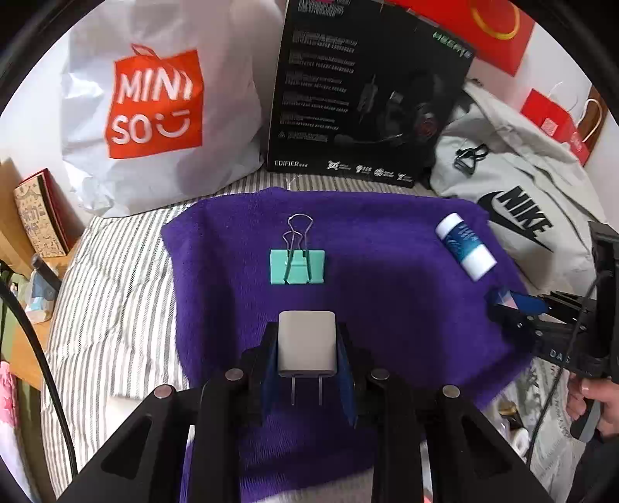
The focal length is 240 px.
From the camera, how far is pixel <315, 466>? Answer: 11.3 centimetres.
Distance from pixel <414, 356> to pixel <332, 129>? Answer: 24.1 centimetres.
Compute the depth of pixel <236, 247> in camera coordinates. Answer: 18.9 centimetres.
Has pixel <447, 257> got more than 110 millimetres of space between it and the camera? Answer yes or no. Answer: Yes.
